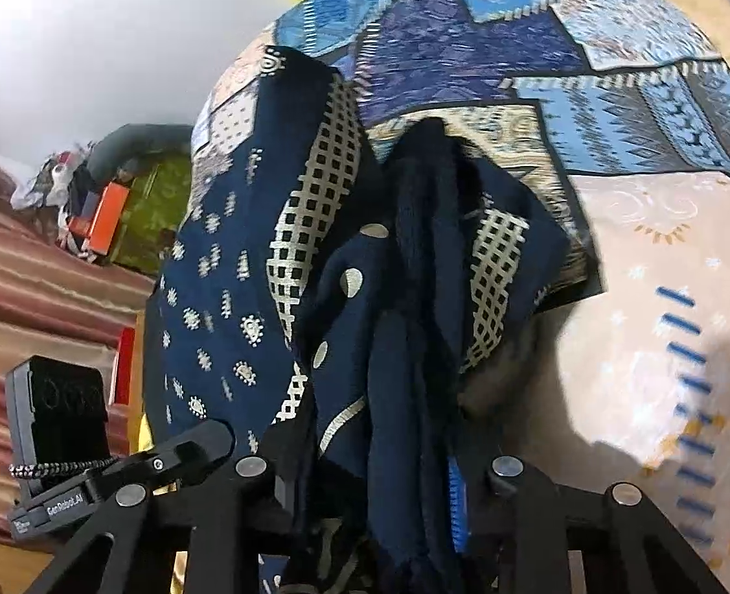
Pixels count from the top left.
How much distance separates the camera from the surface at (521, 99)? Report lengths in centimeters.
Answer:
24.5
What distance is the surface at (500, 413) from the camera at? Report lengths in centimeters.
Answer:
13.7
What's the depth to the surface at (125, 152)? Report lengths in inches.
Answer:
51.1
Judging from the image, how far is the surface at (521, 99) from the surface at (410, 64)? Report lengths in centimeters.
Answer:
13.8
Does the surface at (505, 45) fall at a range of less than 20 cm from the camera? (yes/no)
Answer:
No
